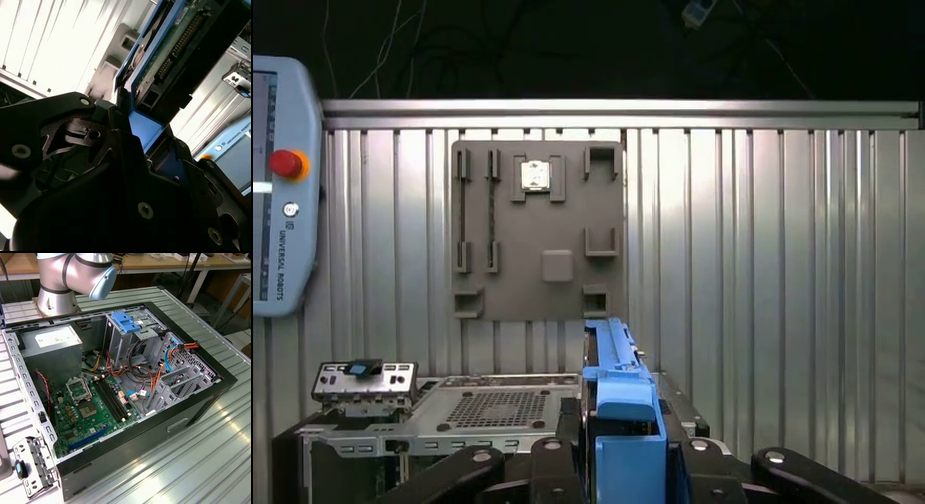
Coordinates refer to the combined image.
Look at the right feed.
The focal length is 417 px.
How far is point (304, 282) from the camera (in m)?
0.473
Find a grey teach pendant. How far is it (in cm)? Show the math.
Location: (279, 210)
Edge pixels: (287, 58), (287, 314)
Size in the image = 314 − 58 = 256 px
Actual size ≈ 29.0 cm
Depth = focal length × actual size / size in the image = 417 × 29.0 / 256 = 47.2 cm
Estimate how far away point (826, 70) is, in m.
1.351
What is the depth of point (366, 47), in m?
1.309
